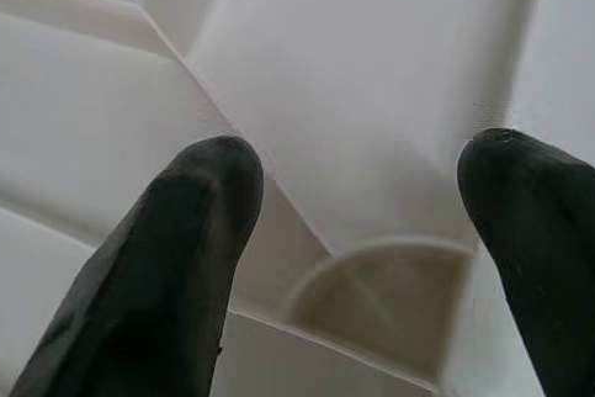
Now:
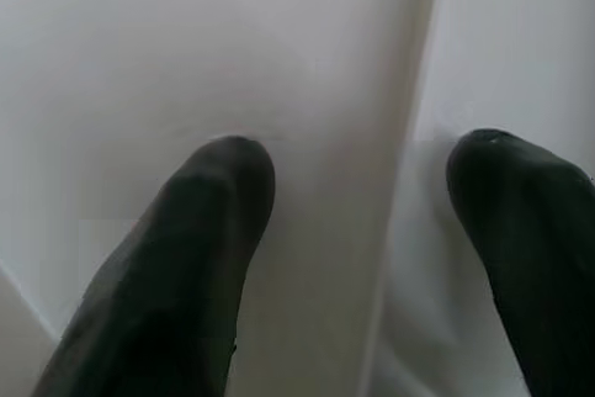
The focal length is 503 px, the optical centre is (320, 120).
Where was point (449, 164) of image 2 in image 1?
on the gripper
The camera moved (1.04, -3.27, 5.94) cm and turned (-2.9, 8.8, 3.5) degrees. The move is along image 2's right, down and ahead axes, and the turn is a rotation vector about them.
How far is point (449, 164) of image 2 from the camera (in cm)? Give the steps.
In image 1: it moves with the camera, so can't triangulate
Depth by eye: about 10.3 cm
